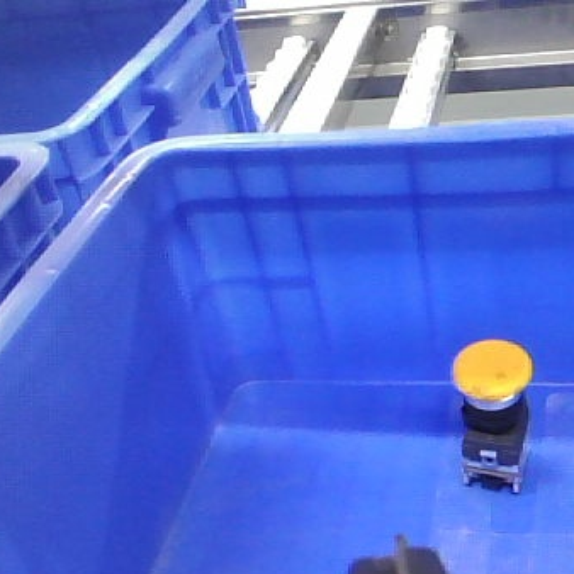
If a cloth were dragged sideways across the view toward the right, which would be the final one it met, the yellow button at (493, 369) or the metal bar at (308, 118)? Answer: The yellow button.
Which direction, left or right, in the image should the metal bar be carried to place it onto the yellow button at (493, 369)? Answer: Right.
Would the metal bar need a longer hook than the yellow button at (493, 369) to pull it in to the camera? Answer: Yes.
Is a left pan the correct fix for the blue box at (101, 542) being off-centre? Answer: Yes.
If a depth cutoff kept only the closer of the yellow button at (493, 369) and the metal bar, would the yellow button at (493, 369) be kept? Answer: Yes.
